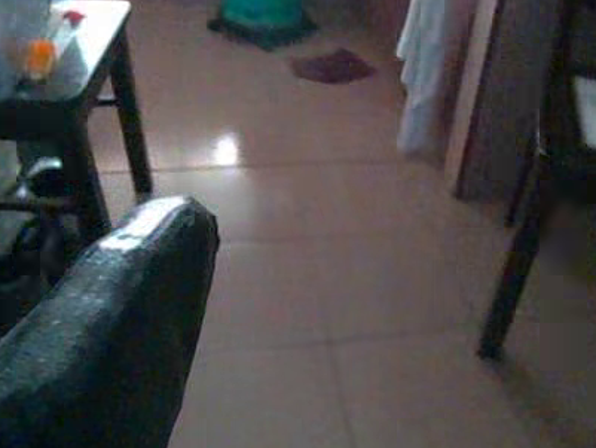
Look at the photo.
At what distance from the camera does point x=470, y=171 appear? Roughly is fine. Its depth is about 53 inches.
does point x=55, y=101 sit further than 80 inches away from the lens No
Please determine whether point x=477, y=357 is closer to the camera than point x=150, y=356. No
